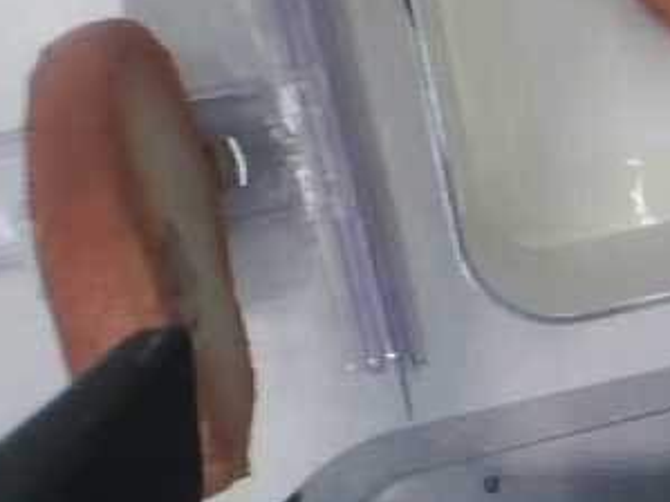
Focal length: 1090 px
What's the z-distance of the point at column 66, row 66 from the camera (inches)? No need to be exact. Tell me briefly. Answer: The point at column 66, row 66 is at a depth of 8 in.
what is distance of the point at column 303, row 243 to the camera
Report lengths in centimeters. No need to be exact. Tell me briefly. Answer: The camera sees the point at column 303, row 243 at a depth of 29 cm.
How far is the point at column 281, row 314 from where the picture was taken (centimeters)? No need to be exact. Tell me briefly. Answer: The depth of the point at column 281, row 314 is 30 cm.
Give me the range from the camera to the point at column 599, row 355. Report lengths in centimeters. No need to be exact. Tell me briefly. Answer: The point at column 599, row 355 is at a depth of 31 cm.
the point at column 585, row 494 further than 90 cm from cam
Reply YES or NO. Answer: NO
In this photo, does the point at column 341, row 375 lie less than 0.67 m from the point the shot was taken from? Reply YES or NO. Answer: YES
